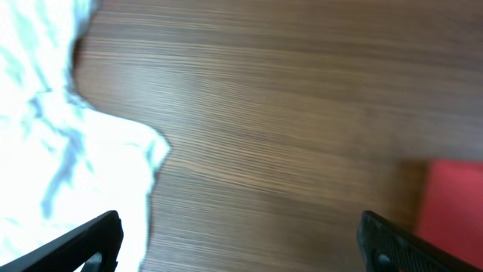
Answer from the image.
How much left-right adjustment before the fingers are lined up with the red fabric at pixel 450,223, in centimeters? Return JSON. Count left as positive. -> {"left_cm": -19.3}
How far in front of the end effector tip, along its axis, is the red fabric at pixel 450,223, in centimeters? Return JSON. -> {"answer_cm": 9.6}
